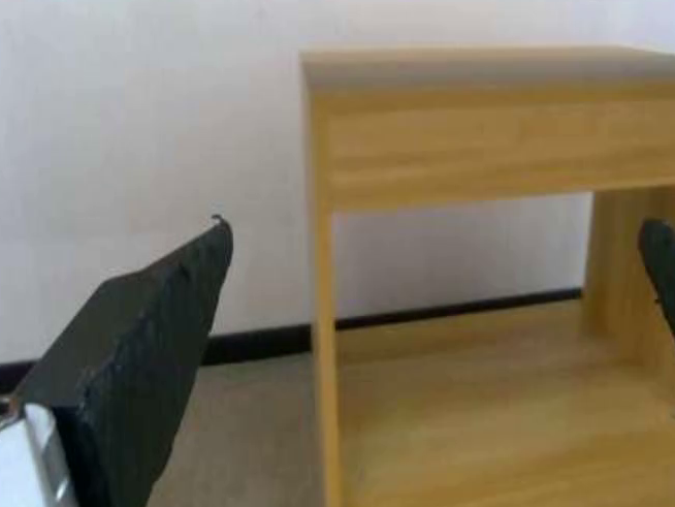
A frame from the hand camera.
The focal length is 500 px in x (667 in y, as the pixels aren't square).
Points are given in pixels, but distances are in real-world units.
Calculate the distance from pixel 279,307 to pixel 217,78.
Answer:
348 millimeters
What's the range from the camera to pixel 263,475?
Answer:
800 millimeters
Judging by depth only, is pixel 279,307 nearer to the viewer than pixel 301,499? (Y/N)
Answer:
N
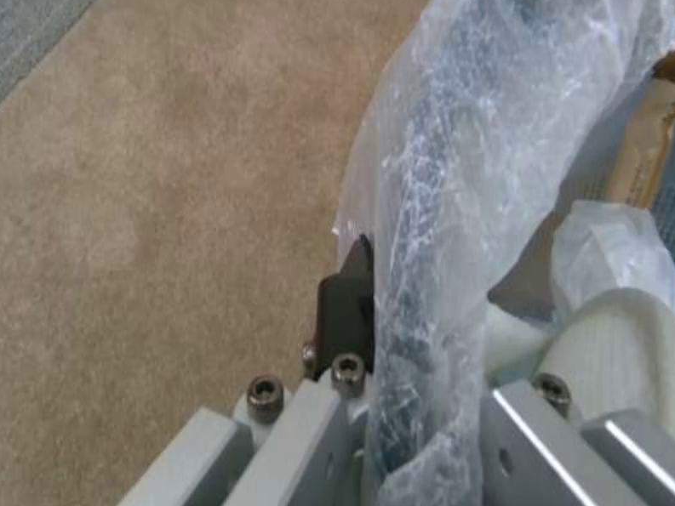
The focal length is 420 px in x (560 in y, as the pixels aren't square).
Calculate the distance from pixel 260,325 to pixel 231,70.
Answer:
329 millimeters
What's the range from the camera to pixel 260,325?
Answer:
445 millimeters
Judging by depth only, is pixel 99,367 nearer to the viewer than pixel 58,46? (Y/N)
Answer:
Y
